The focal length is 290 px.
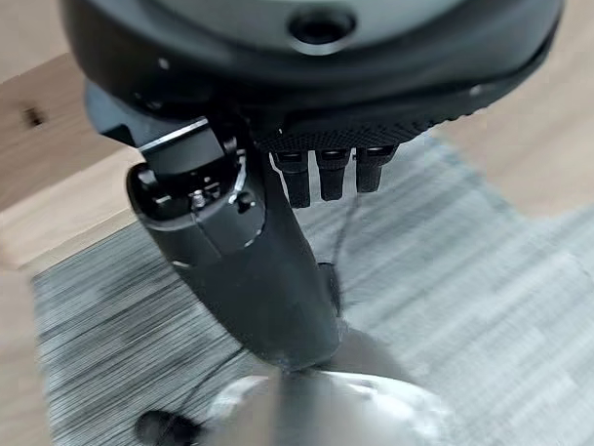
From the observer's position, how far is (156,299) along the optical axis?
1.894 feet

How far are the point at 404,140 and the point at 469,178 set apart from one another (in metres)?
0.671

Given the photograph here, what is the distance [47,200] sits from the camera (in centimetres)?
54.6

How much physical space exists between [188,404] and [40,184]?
1.599ft

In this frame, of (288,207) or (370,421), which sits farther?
(370,421)

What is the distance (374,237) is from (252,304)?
1.758ft

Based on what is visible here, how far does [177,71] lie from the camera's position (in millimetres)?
50

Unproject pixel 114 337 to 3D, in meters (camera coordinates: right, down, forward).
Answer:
(-0.348, 0.218, 0.562)

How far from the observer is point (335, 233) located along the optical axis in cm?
60.8

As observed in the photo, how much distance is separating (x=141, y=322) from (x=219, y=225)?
59.5 centimetres

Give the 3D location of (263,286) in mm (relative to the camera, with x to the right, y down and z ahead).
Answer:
(-11, 21, 98)

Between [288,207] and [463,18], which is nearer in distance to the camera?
[463,18]

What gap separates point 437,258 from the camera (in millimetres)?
604

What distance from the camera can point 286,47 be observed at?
0.047 metres

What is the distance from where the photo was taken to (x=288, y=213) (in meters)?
0.097

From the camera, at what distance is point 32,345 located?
0.488m

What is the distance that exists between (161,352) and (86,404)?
158mm

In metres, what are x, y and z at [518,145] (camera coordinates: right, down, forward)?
(0.388, -0.134, 0.525)

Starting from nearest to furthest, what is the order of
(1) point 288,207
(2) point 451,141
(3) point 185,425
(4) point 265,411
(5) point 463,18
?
(5) point 463,18 < (1) point 288,207 < (4) point 265,411 < (3) point 185,425 < (2) point 451,141

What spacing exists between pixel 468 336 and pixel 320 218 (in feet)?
1.218

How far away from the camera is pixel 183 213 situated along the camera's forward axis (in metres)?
0.076

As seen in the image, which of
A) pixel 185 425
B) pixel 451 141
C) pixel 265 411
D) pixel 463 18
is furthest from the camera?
pixel 451 141
